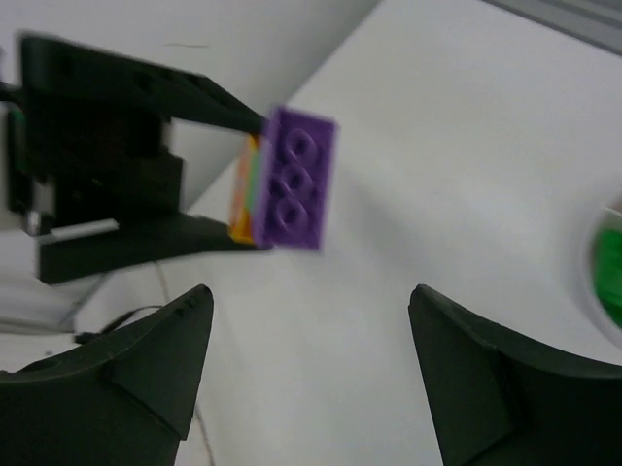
* **the lilac lego est. width:** 1.2 in
* **length estimate for the lilac lego:** 2.3 in
